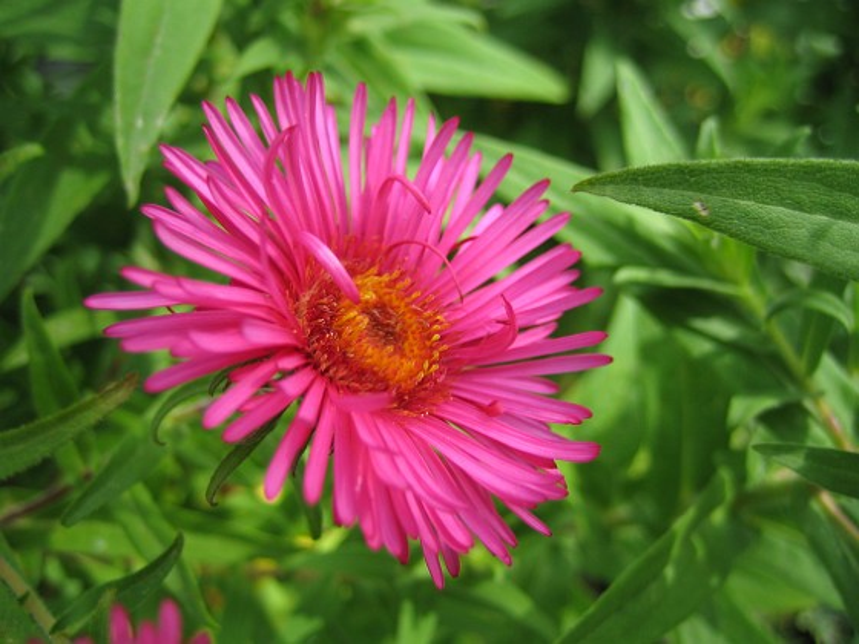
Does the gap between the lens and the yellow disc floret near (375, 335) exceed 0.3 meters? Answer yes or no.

no

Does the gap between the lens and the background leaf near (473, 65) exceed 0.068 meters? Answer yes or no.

yes

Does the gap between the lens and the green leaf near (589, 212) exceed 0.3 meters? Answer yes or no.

no

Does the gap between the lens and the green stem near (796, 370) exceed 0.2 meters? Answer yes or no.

no

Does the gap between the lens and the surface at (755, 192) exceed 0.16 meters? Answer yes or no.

no

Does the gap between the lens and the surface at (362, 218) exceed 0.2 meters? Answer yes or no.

no

